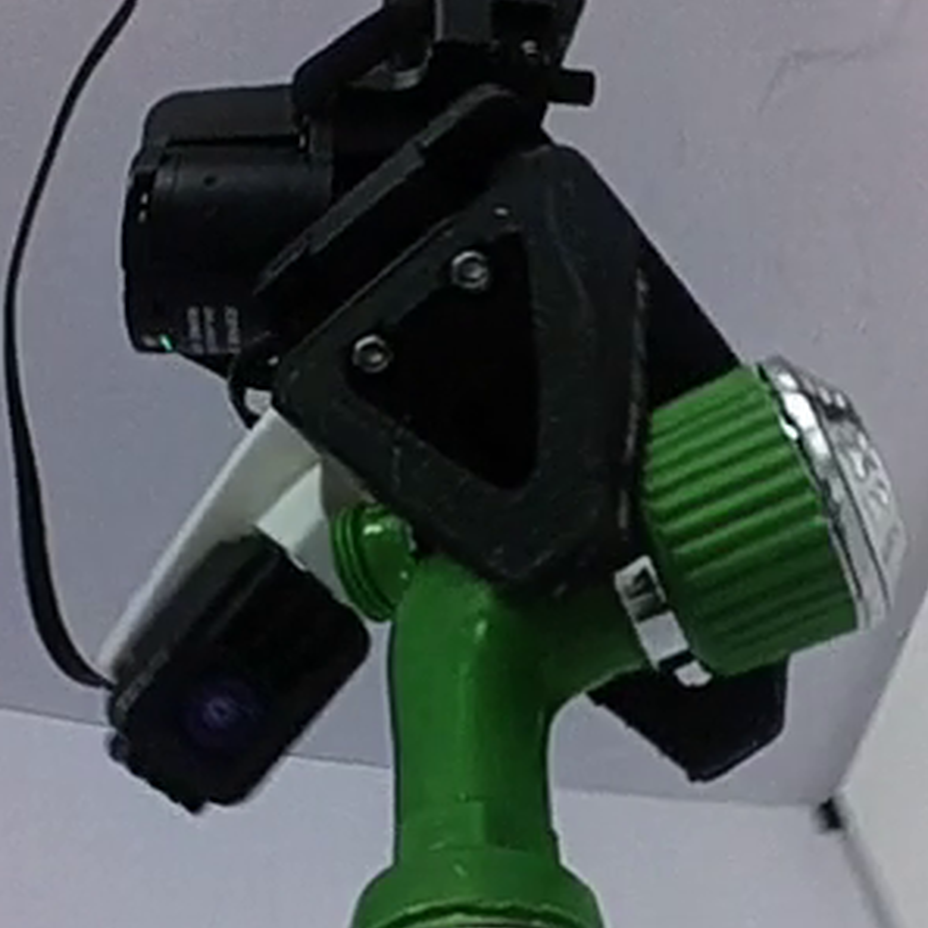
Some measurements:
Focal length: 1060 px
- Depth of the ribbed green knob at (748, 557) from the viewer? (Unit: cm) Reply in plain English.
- Along the camera's viewing axis, the ribbed green knob at (748, 557) is 12.6 centimetres out.
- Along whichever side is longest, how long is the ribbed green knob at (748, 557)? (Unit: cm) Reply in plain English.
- The true length of the ribbed green knob at (748, 557), not its pixel size, is 3.6 centimetres.
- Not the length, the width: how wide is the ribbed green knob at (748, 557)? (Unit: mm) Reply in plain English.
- The estimated width of the ribbed green knob at (748, 557) is 22 millimetres.
